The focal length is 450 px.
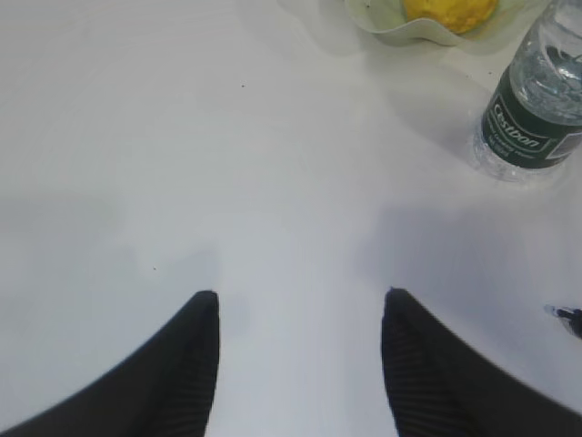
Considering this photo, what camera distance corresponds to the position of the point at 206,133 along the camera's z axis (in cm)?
35.3

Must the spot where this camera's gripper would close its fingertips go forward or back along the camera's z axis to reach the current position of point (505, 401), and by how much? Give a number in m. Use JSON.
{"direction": "back", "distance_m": 0.050}

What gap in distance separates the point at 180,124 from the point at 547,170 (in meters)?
0.27

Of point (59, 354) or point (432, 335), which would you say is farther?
point (59, 354)

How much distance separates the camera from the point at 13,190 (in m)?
0.35

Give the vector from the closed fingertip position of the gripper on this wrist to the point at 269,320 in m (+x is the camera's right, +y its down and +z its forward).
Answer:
(-0.017, 0.046, 0.177)

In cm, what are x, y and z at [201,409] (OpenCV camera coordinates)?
(-2.0, 4.6, 10.0)

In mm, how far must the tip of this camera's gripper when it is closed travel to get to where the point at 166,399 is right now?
52

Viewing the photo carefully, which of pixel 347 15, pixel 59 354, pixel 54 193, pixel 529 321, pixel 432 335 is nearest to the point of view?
pixel 432 335

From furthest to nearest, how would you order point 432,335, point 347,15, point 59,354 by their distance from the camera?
point 347,15 > point 59,354 > point 432,335

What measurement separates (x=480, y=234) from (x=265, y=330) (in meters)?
0.16

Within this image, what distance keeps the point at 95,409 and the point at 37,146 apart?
1.165 feet

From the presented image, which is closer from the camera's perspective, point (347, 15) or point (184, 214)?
point (184, 214)

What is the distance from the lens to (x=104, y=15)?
408mm

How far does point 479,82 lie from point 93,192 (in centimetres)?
30.7

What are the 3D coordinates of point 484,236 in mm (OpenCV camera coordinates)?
(129, 22, 302)

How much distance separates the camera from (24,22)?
1.363 feet

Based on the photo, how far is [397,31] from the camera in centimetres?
31.7

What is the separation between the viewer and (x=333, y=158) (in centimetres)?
33.4

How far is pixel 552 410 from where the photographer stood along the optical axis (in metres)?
0.07

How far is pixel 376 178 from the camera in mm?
325

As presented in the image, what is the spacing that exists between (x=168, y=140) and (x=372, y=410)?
24.2 centimetres

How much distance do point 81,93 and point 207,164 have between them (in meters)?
0.13

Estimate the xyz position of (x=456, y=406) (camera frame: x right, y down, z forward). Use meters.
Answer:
(0.027, 0.033, 0.073)

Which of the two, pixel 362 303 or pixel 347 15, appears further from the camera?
pixel 347 15

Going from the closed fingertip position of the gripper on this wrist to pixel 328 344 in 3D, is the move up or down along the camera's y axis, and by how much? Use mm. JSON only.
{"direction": "down", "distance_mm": 59}

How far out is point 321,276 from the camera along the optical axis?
0.30 meters
